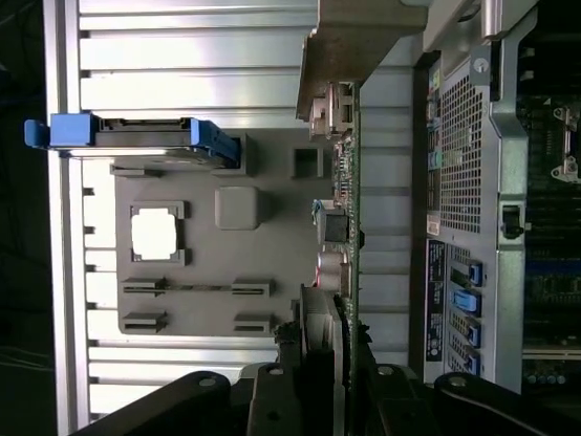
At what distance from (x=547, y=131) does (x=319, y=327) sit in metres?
0.357

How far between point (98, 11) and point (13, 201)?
1.118 meters

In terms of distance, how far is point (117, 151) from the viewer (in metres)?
0.271

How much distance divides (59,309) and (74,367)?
65 mm

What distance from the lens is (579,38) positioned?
0.369m

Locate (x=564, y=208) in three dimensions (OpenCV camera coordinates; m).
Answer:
(0.258, -0.009, 0.379)

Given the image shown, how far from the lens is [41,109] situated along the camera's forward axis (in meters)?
1.279

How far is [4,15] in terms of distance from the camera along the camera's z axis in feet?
4.208

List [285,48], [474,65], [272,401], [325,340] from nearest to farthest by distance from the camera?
[272,401]
[325,340]
[474,65]
[285,48]

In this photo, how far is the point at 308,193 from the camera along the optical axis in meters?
0.411

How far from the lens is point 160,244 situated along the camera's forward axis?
405mm

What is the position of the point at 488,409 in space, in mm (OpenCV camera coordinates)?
(44, 43, 90)

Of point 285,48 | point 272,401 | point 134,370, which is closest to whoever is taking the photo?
point 272,401

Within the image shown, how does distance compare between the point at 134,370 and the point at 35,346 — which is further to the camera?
the point at 35,346

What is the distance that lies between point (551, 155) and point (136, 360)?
46.0cm

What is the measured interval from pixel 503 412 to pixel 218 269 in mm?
352

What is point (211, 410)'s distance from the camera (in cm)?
9.5

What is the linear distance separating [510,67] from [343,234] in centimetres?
18.9

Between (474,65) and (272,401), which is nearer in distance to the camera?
(272,401)

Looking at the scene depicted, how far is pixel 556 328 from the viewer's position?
38.5cm

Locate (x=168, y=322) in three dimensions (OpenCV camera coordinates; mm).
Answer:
(-125, 107, 423)

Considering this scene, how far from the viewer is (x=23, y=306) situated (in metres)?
1.317
